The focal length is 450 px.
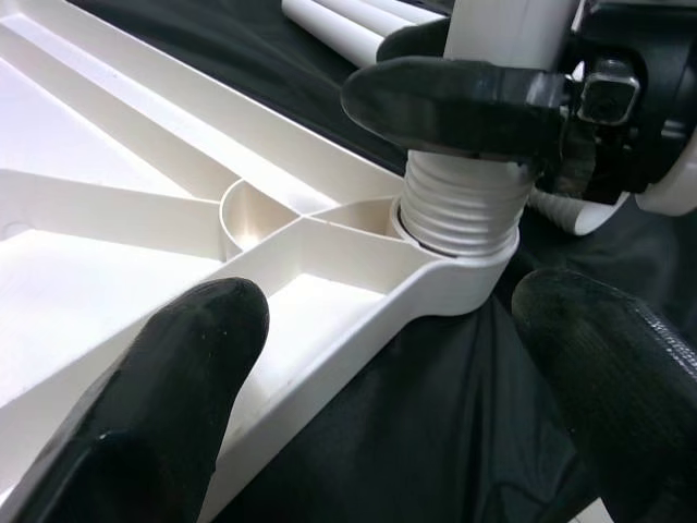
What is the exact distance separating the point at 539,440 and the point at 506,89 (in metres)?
0.126

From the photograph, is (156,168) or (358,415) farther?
(156,168)

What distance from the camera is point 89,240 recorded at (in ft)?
0.663

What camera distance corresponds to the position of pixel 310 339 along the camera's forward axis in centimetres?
17.0

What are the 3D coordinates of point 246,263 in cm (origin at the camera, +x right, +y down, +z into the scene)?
(-3.9, 0.1, 16.2)

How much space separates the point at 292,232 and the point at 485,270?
0.078 meters

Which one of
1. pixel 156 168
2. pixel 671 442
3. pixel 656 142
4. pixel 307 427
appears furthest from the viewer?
pixel 156 168

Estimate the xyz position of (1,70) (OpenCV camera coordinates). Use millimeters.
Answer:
(-247, -135, 311)

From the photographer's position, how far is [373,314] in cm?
15.1

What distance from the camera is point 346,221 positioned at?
19.4cm

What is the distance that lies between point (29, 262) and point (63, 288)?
2.6 cm

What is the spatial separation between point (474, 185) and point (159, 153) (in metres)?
0.171

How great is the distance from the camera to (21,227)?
0.670 feet

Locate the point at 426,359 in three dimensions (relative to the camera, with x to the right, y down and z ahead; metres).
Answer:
(0.030, 0.040, 0.181)

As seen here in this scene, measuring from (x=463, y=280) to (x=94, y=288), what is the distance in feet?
0.499

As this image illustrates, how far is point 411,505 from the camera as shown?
0.469 ft

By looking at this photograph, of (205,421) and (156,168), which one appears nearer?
(205,421)

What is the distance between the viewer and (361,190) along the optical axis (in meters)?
0.220

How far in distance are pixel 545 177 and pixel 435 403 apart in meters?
0.090

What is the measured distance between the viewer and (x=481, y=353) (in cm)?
18.5

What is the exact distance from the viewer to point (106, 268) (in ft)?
0.626

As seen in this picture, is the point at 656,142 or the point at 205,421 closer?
the point at 205,421

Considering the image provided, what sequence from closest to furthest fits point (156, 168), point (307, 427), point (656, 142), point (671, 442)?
point (671, 442) → point (656, 142) → point (307, 427) → point (156, 168)
